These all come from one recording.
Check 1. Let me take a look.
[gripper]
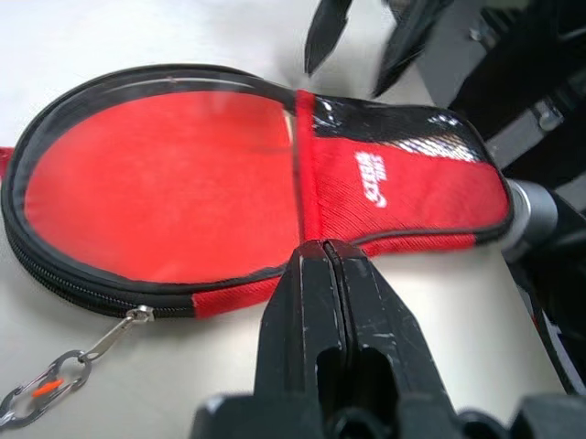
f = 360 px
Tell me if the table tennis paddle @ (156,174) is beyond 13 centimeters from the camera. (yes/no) Yes.
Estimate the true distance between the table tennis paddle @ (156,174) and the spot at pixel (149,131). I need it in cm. 3.1 centimeters.
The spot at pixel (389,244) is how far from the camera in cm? 18.1 centimeters.
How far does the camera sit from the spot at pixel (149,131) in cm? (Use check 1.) 19.3 centimeters.
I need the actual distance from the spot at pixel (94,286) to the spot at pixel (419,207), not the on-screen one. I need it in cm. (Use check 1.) 15.7 centimeters.
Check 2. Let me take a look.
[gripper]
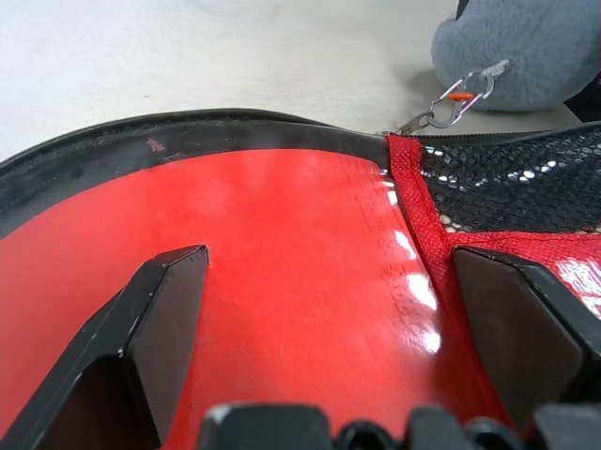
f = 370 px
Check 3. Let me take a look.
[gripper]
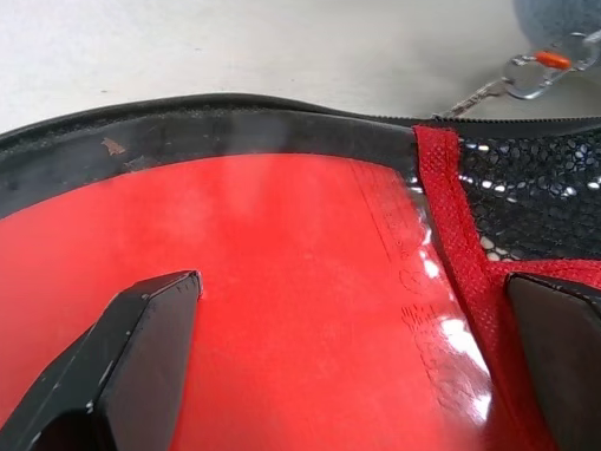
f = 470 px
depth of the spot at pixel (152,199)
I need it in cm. 12.5 centimeters.
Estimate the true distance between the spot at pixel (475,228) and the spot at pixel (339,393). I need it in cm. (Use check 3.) 5.5 centimeters.
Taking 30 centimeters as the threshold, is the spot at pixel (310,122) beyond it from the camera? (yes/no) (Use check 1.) No.
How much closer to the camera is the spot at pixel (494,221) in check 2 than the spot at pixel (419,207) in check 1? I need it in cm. 7.7 centimeters.
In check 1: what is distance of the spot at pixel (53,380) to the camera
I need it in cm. 13.7 centimeters.
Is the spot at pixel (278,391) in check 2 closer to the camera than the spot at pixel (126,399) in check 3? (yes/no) No.
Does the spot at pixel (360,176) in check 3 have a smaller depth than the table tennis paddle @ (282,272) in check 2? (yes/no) No.
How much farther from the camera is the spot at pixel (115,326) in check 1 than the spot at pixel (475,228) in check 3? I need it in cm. 3.3 centimeters.
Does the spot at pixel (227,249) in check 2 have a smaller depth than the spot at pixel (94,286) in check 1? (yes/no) Yes.
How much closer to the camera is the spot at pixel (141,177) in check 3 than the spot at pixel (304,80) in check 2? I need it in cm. 8.4 centimeters.
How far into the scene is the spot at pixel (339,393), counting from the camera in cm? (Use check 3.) 9.5 centimeters.
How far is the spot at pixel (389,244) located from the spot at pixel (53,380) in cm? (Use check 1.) 15.4 centimeters.
